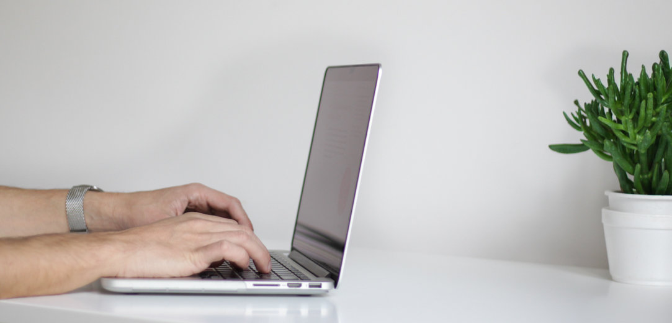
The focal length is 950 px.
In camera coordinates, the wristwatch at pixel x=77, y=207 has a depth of 44 in.
